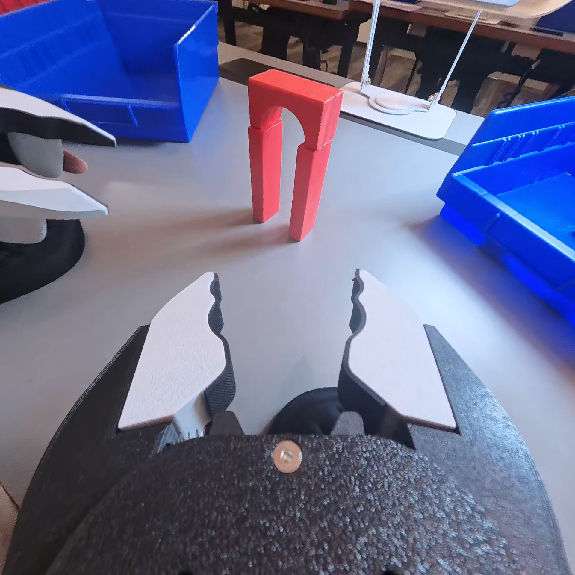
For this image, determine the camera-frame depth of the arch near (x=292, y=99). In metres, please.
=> ~0.160 metres
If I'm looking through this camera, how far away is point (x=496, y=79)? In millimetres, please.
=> ~2217 millimetres
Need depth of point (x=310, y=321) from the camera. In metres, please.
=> ~0.199 metres
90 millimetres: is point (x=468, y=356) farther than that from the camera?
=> yes
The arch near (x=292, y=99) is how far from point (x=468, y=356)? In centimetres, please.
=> ~22.9 centimetres
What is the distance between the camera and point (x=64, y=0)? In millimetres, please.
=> ~353 millimetres
